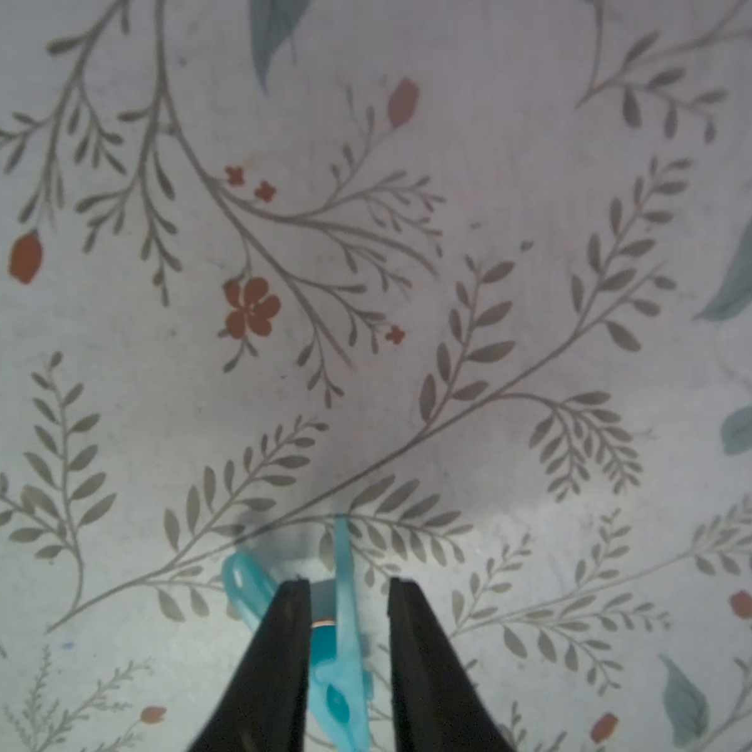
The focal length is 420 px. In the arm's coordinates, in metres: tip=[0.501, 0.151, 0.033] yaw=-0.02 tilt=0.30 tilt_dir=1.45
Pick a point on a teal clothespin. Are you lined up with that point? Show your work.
Teal clothespin: at (342, 685)
Going straight down, the gripper lands at: (349, 585)
Error right in the picture ≈ -0.002 m
Error up in the picture ≈ -0.020 m
Picture right, in the arm's axes = (cos(yaw), sin(yaw)) = (cos(-0.02), sin(-0.02)) = (1.000, -0.020)
Picture up, in the arm's axes = (-sin(yaw), cos(yaw)) = (0.020, 1.000)
Move = error right * picture right + error up * picture up = -0.002 * (1.000, -0.020) + (-0.020) * (0.020, 1.000) = (-0.002, -0.020) m
New position = tip + move = (0.501, 0.151) + (-0.002, -0.020) = (0.499, 0.131) m
Length of the move = sqrt((-0.002)^2 + (-0.020)^2) = 0.02010 m
Lined up (within 0.02 m)? 0.02010 >= 0.02, so no
